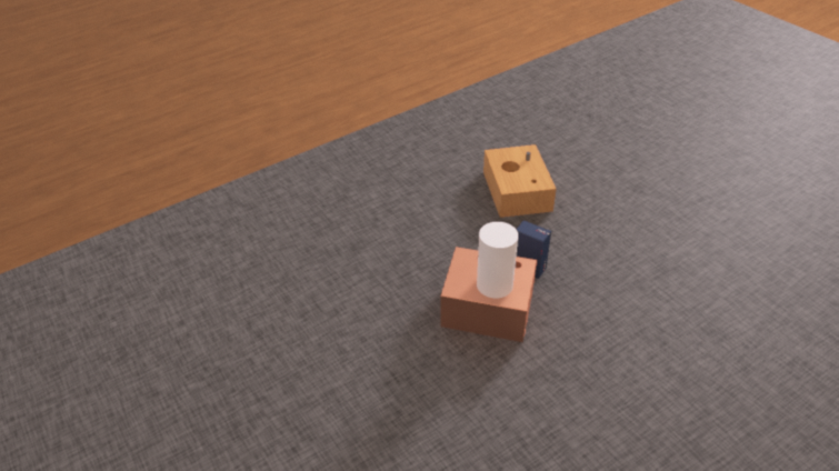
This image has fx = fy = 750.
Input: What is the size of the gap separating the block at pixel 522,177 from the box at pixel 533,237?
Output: 7cm
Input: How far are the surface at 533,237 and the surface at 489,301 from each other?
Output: 9cm
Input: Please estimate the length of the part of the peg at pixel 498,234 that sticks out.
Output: 6cm
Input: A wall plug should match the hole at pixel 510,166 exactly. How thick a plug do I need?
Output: 2cm
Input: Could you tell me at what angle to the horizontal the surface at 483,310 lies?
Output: 90 deg
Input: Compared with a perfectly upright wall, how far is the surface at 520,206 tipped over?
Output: 0 deg
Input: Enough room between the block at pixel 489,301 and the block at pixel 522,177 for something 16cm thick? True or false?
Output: false
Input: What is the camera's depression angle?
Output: 43 deg
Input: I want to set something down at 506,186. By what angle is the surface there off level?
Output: 1 deg
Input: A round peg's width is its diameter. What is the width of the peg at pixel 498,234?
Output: 3cm
